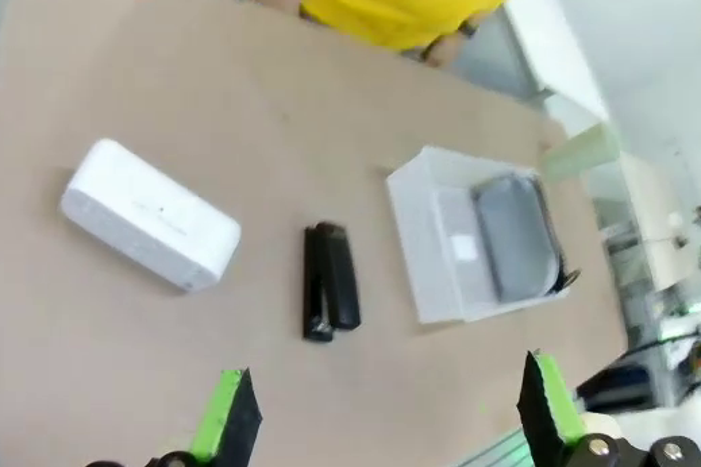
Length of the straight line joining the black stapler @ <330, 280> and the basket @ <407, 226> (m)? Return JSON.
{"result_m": 0.170}

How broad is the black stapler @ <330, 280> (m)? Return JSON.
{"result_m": 0.052}

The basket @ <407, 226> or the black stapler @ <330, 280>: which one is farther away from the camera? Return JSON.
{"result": "basket"}

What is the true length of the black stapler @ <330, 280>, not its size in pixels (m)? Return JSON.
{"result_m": 0.119}

